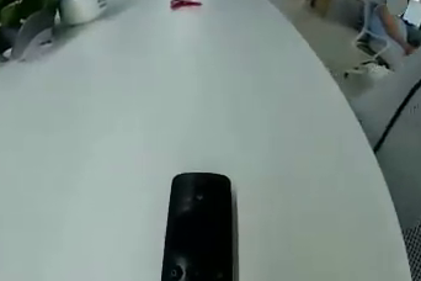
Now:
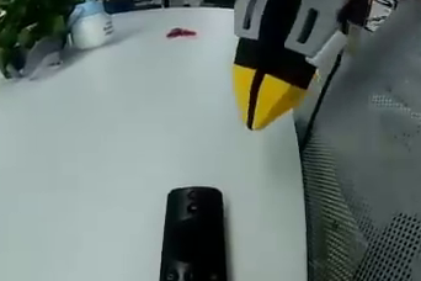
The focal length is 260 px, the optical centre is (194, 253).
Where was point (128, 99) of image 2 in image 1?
[172, 77]
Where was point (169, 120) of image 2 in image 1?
[237, 105]
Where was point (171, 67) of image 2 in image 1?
[198, 41]
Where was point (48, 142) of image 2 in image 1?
[88, 132]
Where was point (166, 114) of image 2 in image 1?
[230, 97]
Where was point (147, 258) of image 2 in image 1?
[291, 272]
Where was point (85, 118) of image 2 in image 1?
[128, 101]
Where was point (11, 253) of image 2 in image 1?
out of view
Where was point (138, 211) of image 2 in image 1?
[261, 218]
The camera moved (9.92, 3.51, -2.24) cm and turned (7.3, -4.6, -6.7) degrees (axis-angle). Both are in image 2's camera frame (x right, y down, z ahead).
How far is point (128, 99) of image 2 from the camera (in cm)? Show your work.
In image 1: (172, 77)
Lens distortion: too large to triangulate
Estimated depth ≈ 27.7 cm
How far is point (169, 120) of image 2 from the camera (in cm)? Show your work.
In image 1: (237, 105)
Lens distortion: too large to triangulate
Estimated depth ≈ 24.6 cm
